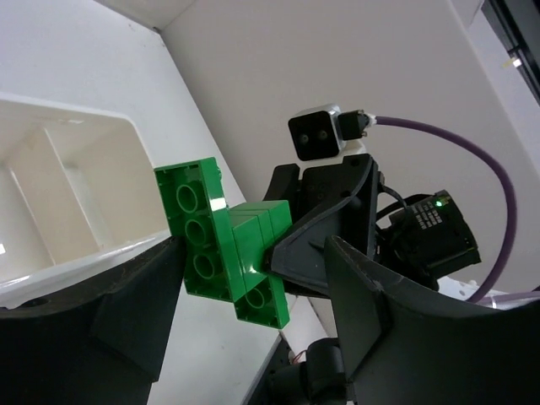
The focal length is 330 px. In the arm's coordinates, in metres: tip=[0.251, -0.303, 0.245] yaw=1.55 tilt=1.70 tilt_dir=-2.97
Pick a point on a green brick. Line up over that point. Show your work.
Green brick: pixel (196, 207)
Going straight down, the gripper lands at: (245, 250)
Offset right in the picture ≈ -0.029 m
Offset up in the picture ≈ 0.004 m
Picture right, in the arm's axes = (cos(yaw), sin(yaw)) = (cos(1.55), sin(1.55)) = (0.021, 1.000)
Picture up, in the arm's axes = (-sin(yaw), cos(yaw)) = (-1.000, 0.021)
Move = offset right × picture right + offset up × picture up = -0.029 × (0.021, 1.000) + 0.004 × (-1.000, 0.021) = (-0.005, -0.029) m
Target = tip + move = (0.251, -0.303) + (-0.005, -0.029) = (0.246, -0.332) m
Distance to move = √((-0.005)² + (-0.029)²) = 0.029 m
Lined up to begin with (within 0.02 m)? 0.029 ≥ 0.02, so no
